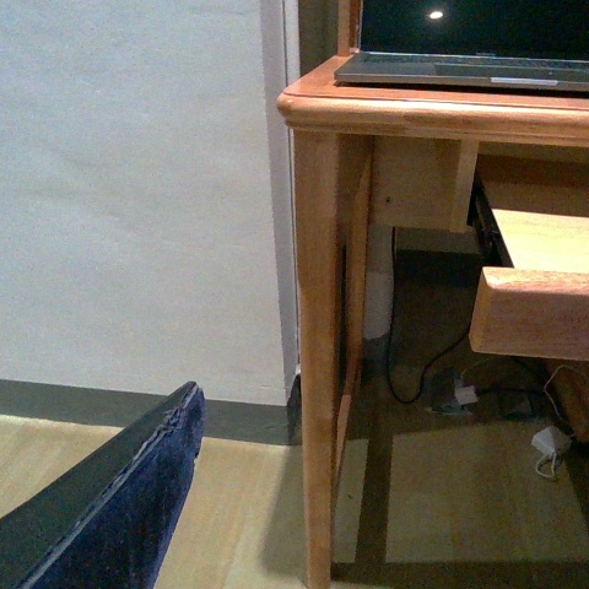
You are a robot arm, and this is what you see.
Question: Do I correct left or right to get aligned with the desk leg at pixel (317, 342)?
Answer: left

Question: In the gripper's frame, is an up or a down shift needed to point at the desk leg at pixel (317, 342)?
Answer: down

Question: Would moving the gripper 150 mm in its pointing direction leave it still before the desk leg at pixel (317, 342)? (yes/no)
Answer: yes

